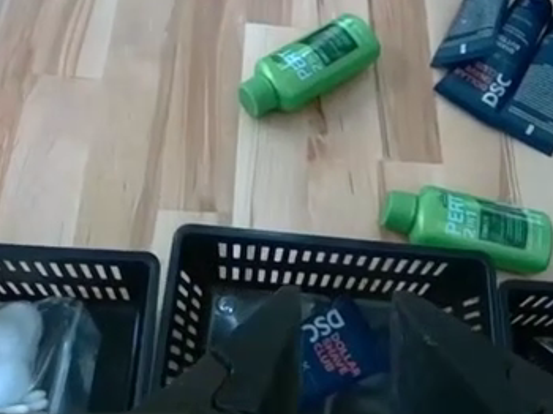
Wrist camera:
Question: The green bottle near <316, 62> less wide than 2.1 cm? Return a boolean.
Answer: False

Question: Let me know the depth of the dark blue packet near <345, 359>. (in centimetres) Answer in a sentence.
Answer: From the lens, the dark blue packet near <345, 359> is about 26.6 cm away.

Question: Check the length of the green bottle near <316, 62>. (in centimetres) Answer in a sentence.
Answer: The physical length of the green bottle near <316, 62> comes to roughly 9.9 cm.

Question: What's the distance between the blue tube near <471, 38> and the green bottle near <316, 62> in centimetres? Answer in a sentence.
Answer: The blue tube near <471, 38> and the green bottle near <316, 62> are 11.1 cm apart.

